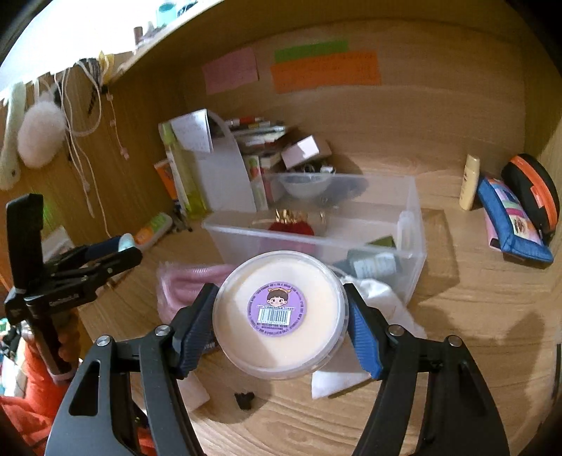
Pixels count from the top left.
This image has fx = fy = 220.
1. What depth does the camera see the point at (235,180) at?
0.396 m
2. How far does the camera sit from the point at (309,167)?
0.379 m
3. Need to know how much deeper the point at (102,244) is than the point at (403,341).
0.141 m
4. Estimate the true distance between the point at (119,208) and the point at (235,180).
0.258 m
